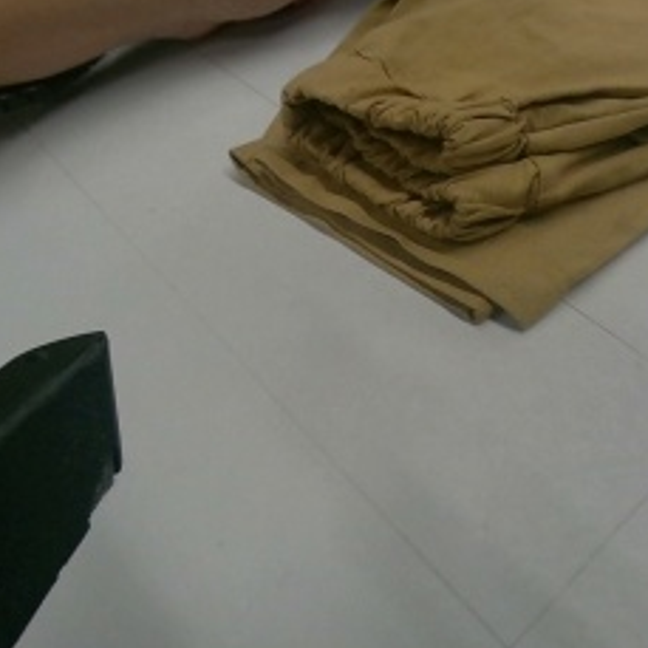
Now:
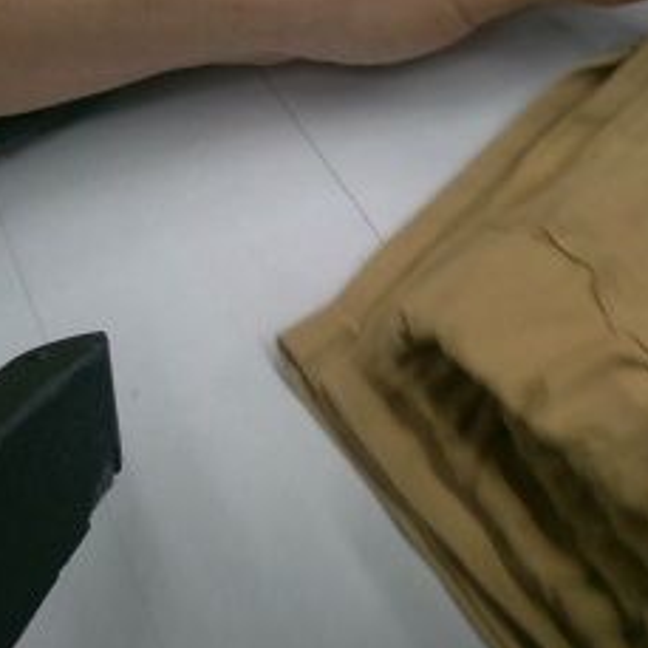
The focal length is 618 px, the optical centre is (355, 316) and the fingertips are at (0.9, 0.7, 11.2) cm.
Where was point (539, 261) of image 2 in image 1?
[352, 62]
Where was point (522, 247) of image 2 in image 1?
[343, 58]
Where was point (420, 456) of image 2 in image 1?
[318, 184]
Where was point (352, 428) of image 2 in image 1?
[280, 178]
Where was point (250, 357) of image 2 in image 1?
[215, 179]
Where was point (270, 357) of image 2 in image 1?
[228, 174]
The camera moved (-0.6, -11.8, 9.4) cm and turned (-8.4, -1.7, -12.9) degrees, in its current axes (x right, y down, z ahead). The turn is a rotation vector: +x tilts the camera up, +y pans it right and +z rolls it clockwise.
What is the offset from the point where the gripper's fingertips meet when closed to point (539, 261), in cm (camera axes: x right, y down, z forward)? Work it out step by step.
In image 1: (352, 62)
Lens distortion: small
With the camera's turn undone = (352, 62) rotated by (8.4, 1.7, 12.9) degrees = (443, -43)
Shift in y = -43 − 261 = -304 px
Pixels from centre = -43 − 316 = -359 px
Depth = (focal length × move down − pixels from centre × move ahead) ÷ shift = (618 × (-11.8) − (-359) × 9.4) ÷ (-304) = (-7292.4 − (-3374.6)) ÷ (-304) = -3917.8 ÷ (-304) = 12.9 cm
Right of the camera = (x − centre x) × depth ÷ focal length = (539 − 355) × 12.9 ÷ 618 = 3.8 cm
Down from the camera = (y − centre y) × depth ÷ focal length = (261 − 316) × 12.9 ÷ 618 = -1.1 cm
From the fingertips = (right, down, depth) − fingertips = (3.8, -1.1, 12.9) − (0.9, 0.7, 11.2) = (2.9, -1.8, 1.7) cm
Between the fingers? no
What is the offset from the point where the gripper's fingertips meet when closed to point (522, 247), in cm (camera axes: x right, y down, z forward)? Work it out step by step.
In image 1: (343, 58)
Lens distortion: small
With the camera's turn undone = (343, 58) rotated by (8.4, 1.7, 12.9) degrees = (434, -49)
Shift in y = -49 − 247 = -296 px
Pixels from centre = -49 − 316 = -365 px
Depth = (focal length × move down − pixels from centre × move ahead) ÷ shift = (618 × (-11.8) − (-365) × 9.4) ÷ (-296) = (-7292.4 − (-3431)) ÷ (-296) = -3861.4 ÷ (-296) = 13.0 cm
Right of the camera = (x − centre x) × depth ÷ focal length = (522 − 355) × 13.0 ÷ 618 = 3.5 cm
Down from the camera = (y − centre y) × depth ÷ focal length = (247 − 316) × 13.0 ÷ 618 = -1.5 cm
From the fingertips = (right, down, depth) − fingertips = (3.5, -1.5, 13.0) − (0.9, 0.7, 11.2) = (2.6, -2.2, 1.8) cm
Between the fingers? no
